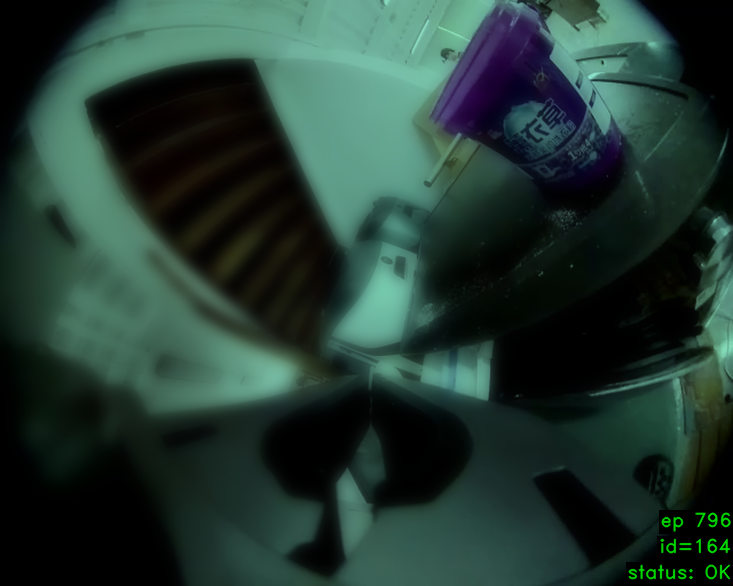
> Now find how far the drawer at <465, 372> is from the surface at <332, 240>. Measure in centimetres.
194.5 centimetres
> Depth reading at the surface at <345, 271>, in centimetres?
65.7 centimetres
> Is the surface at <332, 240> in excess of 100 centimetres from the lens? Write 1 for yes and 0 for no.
1
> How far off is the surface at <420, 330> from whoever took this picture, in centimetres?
33.7 centimetres
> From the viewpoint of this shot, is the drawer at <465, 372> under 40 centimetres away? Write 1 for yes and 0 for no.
1
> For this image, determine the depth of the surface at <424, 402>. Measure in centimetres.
6.4 centimetres
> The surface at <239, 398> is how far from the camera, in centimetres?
311.6 centimetres
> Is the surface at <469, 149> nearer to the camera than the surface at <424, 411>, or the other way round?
The surface at <424, 411>
